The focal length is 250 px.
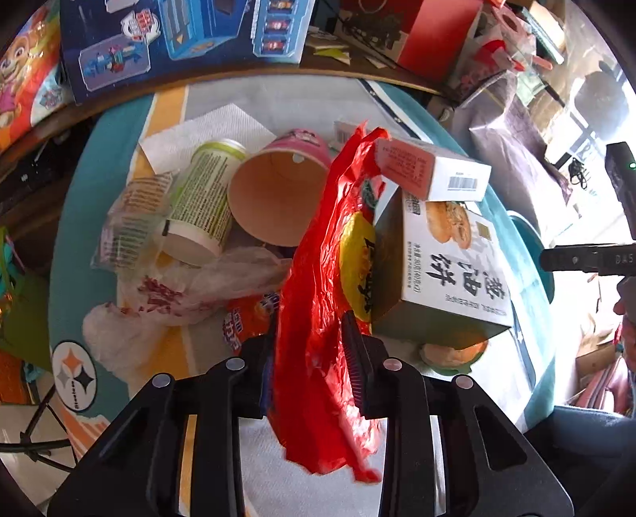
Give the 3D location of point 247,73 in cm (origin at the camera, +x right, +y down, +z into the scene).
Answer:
(-10.2, -29.9, 30.4)

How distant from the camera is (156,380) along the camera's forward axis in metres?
0.062

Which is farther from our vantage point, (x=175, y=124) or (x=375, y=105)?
(x=375, y=105)

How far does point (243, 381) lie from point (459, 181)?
165 mm

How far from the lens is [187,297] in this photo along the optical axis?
130mm

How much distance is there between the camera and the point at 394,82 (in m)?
0.402

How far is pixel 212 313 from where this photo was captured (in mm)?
142

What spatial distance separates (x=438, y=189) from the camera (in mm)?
136

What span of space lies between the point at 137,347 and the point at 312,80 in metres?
0.437

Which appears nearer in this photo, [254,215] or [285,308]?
[285,308]

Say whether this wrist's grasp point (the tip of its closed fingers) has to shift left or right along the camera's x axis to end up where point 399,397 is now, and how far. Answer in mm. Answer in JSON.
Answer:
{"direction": "right", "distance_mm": 26}

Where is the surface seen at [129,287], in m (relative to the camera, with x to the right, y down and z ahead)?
(-0.110, 0.017, 0.118)

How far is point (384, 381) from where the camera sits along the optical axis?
0.070 m

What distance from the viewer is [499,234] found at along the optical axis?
267 mm

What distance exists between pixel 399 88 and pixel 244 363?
57.2cm

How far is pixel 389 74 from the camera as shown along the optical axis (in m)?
0.409

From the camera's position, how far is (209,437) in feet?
0.145

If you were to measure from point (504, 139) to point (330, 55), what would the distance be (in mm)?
517

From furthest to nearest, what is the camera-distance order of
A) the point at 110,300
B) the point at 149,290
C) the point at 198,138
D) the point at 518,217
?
the point at 518,217 > the point at 198,138 > the point at 110,300 > the point at 149,290

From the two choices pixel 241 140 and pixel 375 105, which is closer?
pixel 241 140

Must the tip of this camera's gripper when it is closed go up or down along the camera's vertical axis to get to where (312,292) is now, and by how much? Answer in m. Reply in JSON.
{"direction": "up", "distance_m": 0.021}

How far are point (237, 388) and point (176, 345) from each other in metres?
0.103

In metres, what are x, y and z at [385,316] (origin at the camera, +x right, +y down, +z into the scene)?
(0.045, 0.035, 0.139)

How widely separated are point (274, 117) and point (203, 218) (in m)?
0.203

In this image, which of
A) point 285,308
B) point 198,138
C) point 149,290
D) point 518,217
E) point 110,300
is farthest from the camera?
point 518,217

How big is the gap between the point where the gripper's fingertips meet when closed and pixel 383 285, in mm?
51

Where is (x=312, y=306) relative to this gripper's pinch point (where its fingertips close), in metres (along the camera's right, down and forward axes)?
(0.001, -0.015, -0.031)
